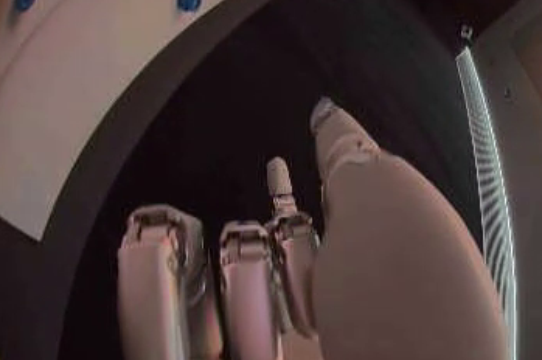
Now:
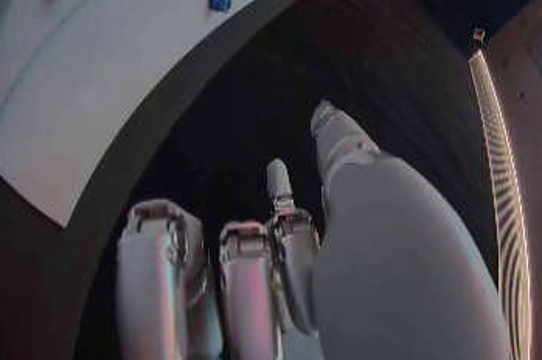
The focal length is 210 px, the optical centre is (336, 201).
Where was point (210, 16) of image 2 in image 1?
[179, 16]
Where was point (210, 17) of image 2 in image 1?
[179, 17]
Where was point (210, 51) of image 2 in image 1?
[183, 51]
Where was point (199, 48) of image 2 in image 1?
[171, 48]
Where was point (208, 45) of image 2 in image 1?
[181, 45]
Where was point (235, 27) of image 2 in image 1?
[207, 25]
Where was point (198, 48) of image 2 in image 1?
[169, 48]
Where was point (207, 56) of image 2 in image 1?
[179, 55]
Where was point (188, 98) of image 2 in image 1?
[161, 98]
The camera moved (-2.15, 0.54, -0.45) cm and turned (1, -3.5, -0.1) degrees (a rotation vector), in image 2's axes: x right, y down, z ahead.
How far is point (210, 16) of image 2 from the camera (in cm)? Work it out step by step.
In image 1: (179, 16)
Lens distortion: too large to triangulate
Estimated depth: about 18.2 cm
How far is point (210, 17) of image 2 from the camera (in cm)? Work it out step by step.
In image 1: (179, 17)
Lens distortion: too large to triangulate
Estimated depth: about 18.3 cm
